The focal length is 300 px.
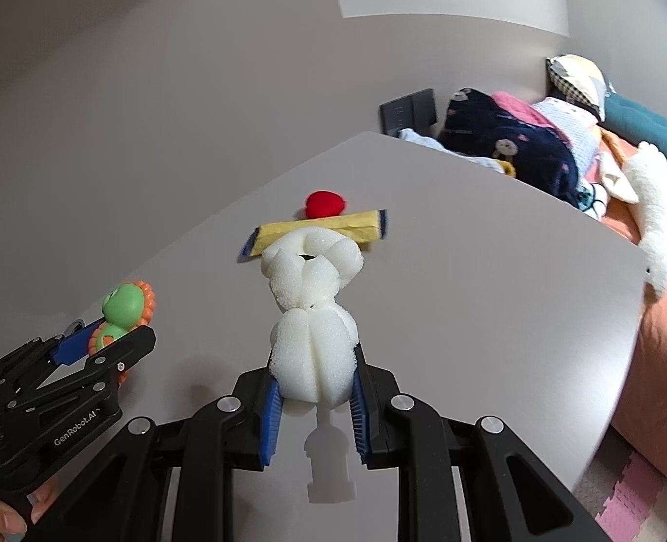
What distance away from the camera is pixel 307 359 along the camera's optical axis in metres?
0.095

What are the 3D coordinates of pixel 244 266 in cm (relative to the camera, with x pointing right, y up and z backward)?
(-9.6, 0.5, -31.1)

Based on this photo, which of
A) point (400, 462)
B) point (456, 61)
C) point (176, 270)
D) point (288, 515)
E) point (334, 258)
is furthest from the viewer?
point (456, 61)

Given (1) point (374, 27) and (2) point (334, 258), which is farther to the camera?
(1) point (374, 27)

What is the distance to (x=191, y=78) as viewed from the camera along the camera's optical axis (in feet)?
0.914

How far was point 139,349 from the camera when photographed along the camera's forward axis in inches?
5.77

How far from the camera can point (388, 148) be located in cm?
43.8

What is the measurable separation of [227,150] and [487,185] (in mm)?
345

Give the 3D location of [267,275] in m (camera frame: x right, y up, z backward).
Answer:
(-0.027, -0.002, -0.119)

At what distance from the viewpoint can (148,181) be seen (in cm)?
31.2

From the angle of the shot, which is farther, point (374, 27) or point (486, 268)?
point (374, 27)

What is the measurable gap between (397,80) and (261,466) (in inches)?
23.96

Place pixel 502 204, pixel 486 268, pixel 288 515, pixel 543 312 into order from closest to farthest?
pixel 288 515 < pixel 543 312 < pixel 486 268 < pixel 502 204

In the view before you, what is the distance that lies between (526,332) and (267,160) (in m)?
0.392

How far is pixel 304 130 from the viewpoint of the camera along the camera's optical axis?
0.426 m

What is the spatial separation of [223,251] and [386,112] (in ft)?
1.305

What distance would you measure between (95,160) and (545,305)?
1.607 ft

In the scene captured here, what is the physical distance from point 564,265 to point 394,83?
448mm

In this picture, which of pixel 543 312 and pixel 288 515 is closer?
pixel 288 515

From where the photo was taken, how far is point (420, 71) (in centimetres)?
50.6

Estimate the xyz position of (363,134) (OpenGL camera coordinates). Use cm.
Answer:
(5.6, 24.2, -49.2)

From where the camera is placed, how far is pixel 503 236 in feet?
0.886

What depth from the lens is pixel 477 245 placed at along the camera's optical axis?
0.269 metres
